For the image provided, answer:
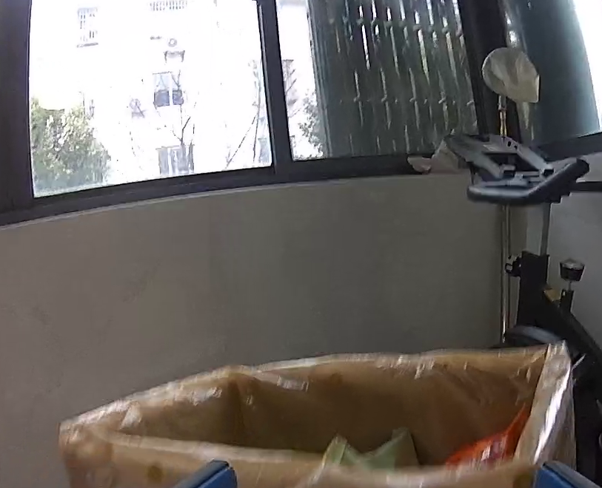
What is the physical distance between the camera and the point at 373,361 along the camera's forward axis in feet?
1.347

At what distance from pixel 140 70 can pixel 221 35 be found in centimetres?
24.8

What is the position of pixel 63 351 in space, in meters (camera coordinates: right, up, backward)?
(-0.539, -0.219, -1.144)

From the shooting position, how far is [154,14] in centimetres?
143.1

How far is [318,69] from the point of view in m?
1.640

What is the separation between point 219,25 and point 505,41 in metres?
0.933

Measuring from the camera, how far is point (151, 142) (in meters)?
1.415

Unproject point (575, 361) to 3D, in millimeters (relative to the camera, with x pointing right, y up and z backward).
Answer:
(552, -228, -998)

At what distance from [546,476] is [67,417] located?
1.224m

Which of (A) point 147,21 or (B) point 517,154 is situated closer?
(B) point 517,154

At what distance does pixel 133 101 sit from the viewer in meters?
1.404

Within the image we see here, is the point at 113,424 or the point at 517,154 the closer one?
the point at 113,424

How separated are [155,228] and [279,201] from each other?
0.303m

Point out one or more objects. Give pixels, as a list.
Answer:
- green snack bag (376, 458)
- orange snack bag (487, 445)

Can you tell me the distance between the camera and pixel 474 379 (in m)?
0.358

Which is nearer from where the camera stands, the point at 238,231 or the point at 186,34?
the point at 238,231

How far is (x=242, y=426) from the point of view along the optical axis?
0.458 m

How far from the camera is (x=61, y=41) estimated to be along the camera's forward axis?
1.345 metres
